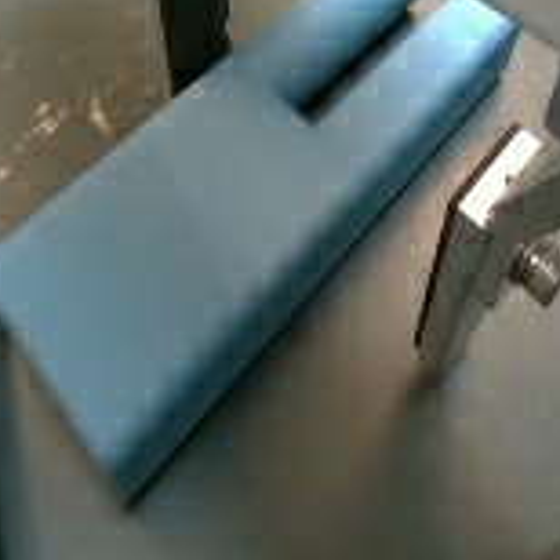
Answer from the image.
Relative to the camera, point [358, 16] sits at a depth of 0.168 metres.
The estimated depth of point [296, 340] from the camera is 0.137 metres.
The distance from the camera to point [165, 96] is 0.168 metres.
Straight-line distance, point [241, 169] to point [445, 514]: 0.073 metres.
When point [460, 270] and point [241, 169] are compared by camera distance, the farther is point [241, 169].
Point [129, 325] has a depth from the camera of 0.113 metres.
